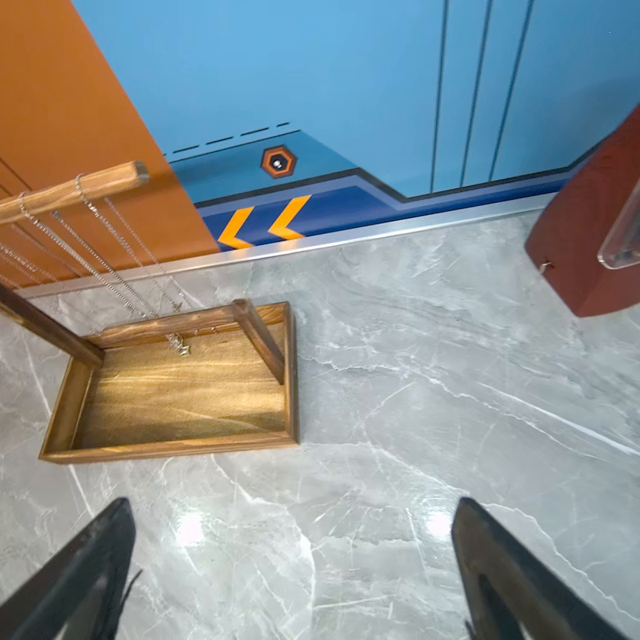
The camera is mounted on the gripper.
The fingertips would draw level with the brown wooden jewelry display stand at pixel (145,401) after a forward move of 11.7 inches.
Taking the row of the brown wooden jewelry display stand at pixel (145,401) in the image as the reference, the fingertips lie below it.
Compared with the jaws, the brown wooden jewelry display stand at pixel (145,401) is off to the left.
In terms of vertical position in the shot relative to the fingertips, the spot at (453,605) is further down.
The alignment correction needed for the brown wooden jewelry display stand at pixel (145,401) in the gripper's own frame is 7.5 inches to the left and 8.3 inches down.
